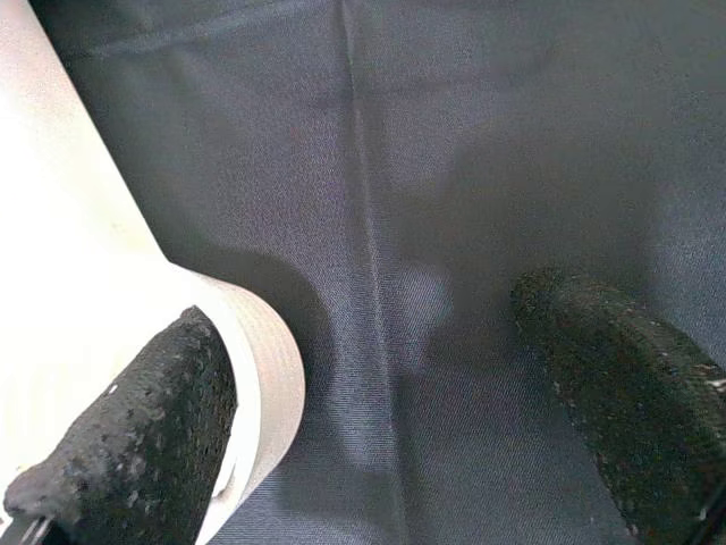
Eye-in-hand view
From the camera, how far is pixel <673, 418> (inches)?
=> 2.4
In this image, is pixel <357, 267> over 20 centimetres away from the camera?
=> Nope
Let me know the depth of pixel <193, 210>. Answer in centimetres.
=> 12.9
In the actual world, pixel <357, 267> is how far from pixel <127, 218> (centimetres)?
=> 6.8
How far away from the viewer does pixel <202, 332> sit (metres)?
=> 0.079
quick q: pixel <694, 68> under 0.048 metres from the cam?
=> Nope
